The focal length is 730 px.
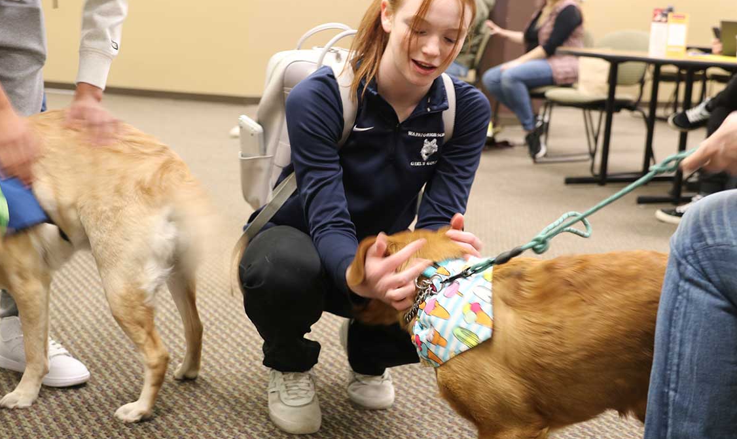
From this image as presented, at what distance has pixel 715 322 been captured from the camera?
110 centimetres

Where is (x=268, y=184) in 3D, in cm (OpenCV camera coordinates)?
(-29, -10, 208)

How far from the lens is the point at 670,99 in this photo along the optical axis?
9.55 meters

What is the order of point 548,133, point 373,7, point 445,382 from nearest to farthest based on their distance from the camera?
1. point 445,382
2. point 373,7
3. point 548,133

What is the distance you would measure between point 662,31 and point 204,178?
321cm

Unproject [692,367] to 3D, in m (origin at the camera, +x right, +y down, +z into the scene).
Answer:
(0.49, 0.22, 1.12)

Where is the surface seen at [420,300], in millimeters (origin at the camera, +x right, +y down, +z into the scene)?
(100, 155, 1397)

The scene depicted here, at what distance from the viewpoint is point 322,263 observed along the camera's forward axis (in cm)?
169

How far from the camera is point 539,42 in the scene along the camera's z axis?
6063 millimetres

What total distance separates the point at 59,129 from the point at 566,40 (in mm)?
4855

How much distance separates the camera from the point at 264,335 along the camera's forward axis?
6.09 ft

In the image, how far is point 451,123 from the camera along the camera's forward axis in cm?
178

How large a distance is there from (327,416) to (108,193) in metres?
0.83

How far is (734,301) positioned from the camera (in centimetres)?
109

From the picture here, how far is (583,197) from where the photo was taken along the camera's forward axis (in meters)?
4.83

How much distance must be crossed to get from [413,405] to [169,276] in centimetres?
77

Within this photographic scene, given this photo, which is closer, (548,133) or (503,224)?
(503,224)

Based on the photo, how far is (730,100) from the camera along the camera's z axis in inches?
152

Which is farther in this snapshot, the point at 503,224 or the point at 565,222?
the point at 503,224

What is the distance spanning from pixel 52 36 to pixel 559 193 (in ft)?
22.3

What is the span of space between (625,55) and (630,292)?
386 centimetres

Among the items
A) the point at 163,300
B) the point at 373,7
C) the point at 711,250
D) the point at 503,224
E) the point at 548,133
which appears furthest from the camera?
the point at 548,133
